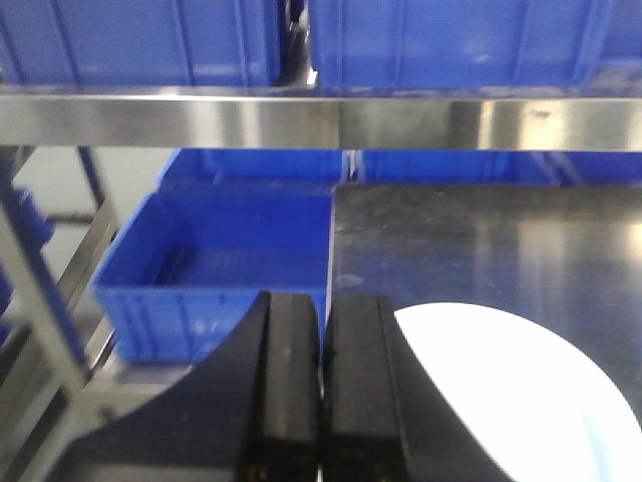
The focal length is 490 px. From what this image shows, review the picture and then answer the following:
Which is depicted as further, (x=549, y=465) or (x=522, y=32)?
(x=522, y=32)

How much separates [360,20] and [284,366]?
47.6 centimetres

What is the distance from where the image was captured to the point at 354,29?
1.671 feet

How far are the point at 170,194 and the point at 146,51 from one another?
0.602 metres

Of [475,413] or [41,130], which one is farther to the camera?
[41,130]

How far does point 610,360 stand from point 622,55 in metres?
0.357

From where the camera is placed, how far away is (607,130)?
0.501m

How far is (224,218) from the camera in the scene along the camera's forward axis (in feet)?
3.689

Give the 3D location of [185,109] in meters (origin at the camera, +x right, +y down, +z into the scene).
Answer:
(-0.131, -0.114, 0.524)

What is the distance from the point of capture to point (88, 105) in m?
0.527

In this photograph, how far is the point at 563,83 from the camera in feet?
1.710

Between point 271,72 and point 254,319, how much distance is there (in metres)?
0.481

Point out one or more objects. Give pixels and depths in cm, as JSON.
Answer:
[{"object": "crate", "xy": [222, 261], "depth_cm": 113.7}]

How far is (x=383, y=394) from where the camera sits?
8.0 cm

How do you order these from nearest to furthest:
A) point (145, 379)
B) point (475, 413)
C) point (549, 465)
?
point (549, 465)
point (475, 413)
point (145, 379)

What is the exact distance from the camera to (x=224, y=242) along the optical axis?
1157 millimetres

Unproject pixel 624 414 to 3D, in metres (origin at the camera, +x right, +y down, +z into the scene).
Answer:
(0.188, 0.117, 0.298)

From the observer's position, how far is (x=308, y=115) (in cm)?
51.8
